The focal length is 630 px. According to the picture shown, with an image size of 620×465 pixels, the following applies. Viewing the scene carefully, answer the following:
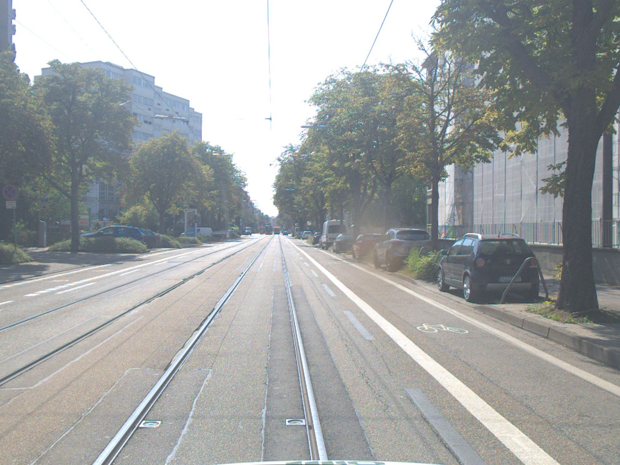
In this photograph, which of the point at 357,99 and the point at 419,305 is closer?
the point at 419,305

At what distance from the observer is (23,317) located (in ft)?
34.5

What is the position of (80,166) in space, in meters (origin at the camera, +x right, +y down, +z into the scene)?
(-13.85, -3.81, 37.58)

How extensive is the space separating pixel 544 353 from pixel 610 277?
415 inches

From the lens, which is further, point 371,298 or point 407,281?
point 407,281

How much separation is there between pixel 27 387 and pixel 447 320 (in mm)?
7227

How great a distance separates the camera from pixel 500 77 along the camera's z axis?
1362 centimetres

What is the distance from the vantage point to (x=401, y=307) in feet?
41.9

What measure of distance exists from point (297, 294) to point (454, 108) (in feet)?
38.5

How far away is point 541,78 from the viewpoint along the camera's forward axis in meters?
11.4

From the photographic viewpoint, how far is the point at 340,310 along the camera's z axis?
11.9 meters

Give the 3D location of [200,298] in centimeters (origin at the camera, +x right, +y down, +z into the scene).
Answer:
(-235, 137, 1345)

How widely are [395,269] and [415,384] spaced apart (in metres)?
18.8

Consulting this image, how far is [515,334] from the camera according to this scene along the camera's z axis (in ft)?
32.2

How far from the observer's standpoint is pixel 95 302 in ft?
42.1

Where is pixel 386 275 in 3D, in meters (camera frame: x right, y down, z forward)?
(2.67, 1.42, 21.83)

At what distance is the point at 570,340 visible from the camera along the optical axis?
9247mm

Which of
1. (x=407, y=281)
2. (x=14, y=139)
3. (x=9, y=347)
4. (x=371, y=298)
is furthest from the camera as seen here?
(x=14, y=139)

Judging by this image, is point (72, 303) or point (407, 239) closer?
point (72, 303)

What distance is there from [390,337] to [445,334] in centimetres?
122

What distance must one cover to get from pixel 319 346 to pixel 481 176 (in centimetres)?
4561

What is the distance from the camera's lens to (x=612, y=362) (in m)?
8.08

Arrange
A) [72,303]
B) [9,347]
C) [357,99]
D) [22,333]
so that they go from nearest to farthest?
[9,347]
[22,333]
[72,303]
[357,99]
